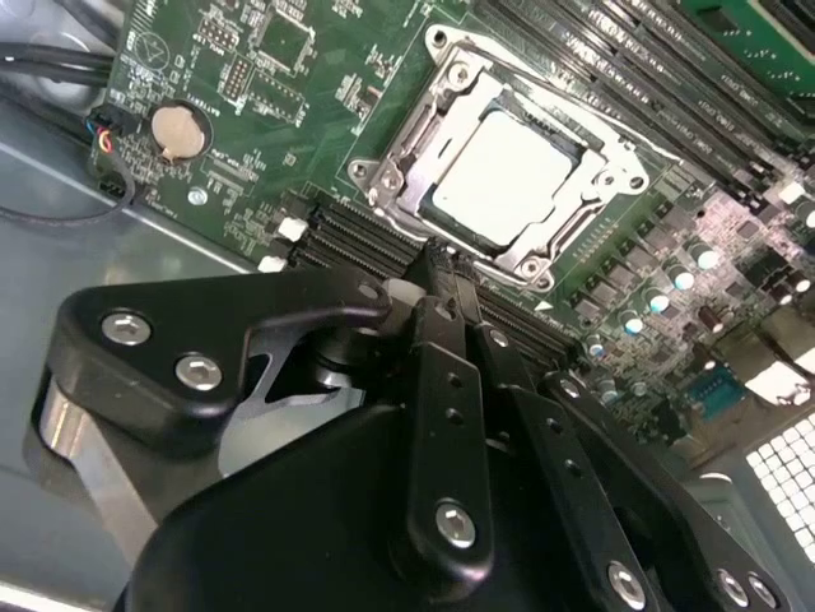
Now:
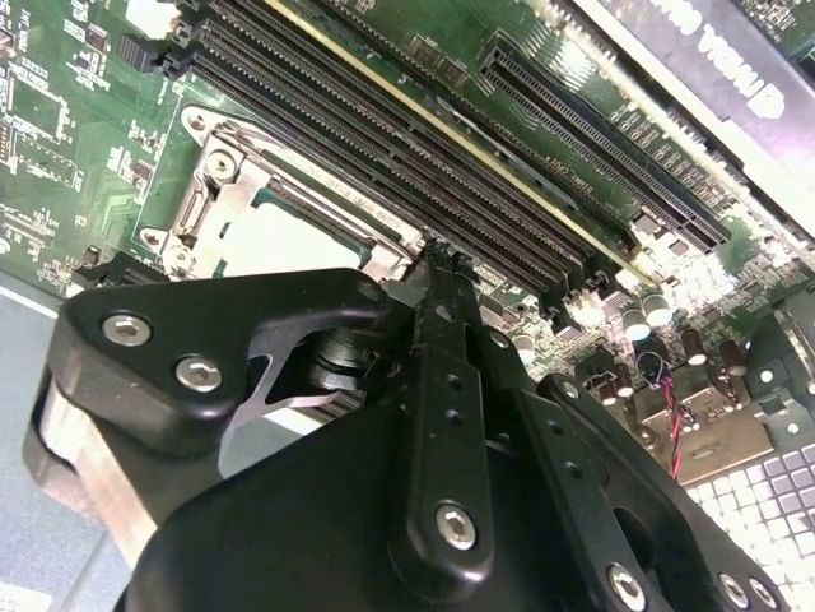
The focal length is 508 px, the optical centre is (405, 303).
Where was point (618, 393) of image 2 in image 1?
[796, 288]
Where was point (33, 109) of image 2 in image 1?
[280, 42]
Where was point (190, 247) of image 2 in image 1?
[404, 172]
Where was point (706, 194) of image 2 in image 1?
out of view
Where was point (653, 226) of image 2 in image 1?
out of view
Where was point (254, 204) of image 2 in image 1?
[481, 117]
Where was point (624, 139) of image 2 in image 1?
out of view
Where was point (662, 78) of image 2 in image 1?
out of view
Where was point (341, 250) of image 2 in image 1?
[557, 157]
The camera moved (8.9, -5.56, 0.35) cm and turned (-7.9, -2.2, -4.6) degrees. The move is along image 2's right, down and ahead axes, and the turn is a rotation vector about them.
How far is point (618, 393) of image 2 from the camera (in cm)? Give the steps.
In image 1: (796, 288)
Lens distortion: small
Corrected for the turn = (796, 288) rotated by (7.9, 2.2, 4.6) degrees = (835, 249)
Disparity in x = 835 - 618 = 217 px
Pixels from centre = 835 - 405 = 430 px
Depth = (focal length · move right - pixels from centre · move ahead) / disparity = (508 · 8.9 - 430 · 0.35) / 217 = (4521.2 - 150.5) / 217 = 4370.7 / 217 = 20.1 cm
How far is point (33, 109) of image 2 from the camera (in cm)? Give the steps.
In image 1: (280, 42)
Lens distortion: small
Corrected for the turn = (280, 42) rotated by (7.9, 2.2, 4.6) degrees = (316, -61)
Disparity in x = 316 - 33 = 283 px
Pixels from centre = 316 - 405 = -89 px
Depth = (focal length · move right - pixels from centre · move ahead) / disparity = (508 · 8.9 - (-89) · 0.35) / 283 = (4521.2 - (-31.15)) / 283 = 4552.35 / 283 = 16.1 cm
